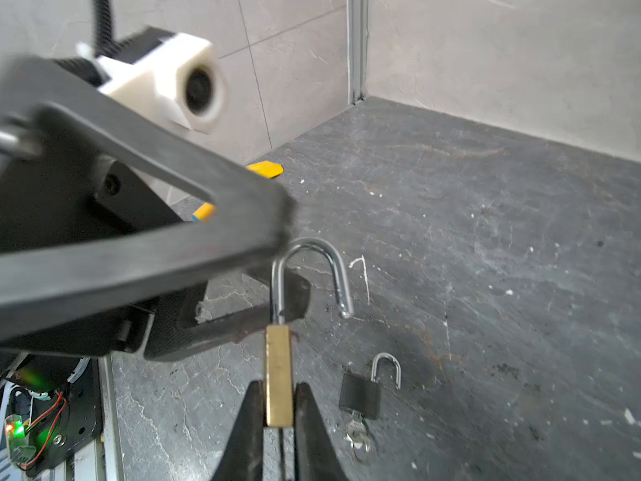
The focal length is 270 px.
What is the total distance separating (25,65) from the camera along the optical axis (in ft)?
0.176

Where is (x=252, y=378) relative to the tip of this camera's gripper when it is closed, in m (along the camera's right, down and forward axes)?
(-0.056, 0.086, 0.182)

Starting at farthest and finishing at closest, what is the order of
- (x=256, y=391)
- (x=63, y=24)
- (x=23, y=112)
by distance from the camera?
(x=63, y=24), (x=256, y=391), (x=23, y=112)

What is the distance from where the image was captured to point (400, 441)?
0.237 m

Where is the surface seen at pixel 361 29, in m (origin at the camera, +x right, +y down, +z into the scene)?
(0.093, -0.476, 0.674)

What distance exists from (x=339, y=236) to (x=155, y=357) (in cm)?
30.9

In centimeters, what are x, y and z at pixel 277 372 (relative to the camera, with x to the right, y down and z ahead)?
(-1.3, 3.7, 7.9)

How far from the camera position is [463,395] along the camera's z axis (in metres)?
0.258

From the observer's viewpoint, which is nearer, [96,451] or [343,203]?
[96,451]

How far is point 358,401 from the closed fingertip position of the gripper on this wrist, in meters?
0.182

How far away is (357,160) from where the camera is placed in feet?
1.732

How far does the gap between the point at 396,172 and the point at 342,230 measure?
0.510ft

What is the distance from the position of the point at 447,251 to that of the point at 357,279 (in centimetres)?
11.6

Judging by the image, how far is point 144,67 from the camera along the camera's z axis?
0.096 meters

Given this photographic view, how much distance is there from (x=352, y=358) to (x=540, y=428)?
0.148m

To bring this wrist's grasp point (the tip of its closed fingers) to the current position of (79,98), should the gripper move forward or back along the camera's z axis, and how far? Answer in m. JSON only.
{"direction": "back", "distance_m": 0.038}

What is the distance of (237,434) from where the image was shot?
67mm

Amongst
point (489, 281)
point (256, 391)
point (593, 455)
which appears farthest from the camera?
point (489, 281)

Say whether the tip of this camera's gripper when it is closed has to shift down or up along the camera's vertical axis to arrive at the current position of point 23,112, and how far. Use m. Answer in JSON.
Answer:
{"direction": "up", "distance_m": 0.077}

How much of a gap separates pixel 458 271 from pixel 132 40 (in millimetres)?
356

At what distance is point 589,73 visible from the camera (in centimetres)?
45.3

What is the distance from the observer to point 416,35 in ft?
1.972

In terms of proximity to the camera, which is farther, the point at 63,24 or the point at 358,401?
the point at 63,24

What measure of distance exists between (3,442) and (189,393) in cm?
20.7

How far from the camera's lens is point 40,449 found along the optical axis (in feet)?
0.739

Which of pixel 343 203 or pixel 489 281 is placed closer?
pixel 489 281

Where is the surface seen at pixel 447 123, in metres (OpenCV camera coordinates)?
(0.241, -0.214, 0.572)
